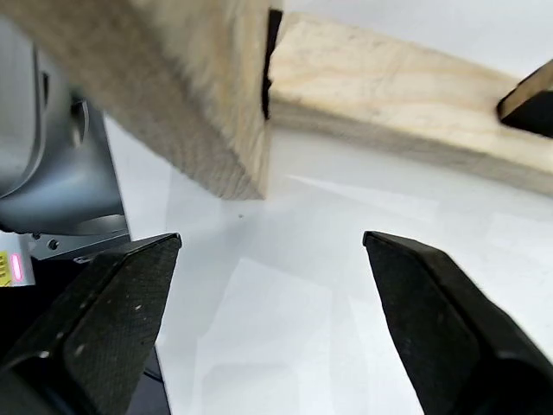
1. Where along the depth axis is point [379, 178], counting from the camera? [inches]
~5.2in
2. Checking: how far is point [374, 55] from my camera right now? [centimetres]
~10.8cm
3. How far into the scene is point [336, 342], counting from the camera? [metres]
~0.125m
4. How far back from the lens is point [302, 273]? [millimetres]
~130mm
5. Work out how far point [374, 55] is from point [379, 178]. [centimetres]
~5.3cm
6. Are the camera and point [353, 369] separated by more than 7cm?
yep
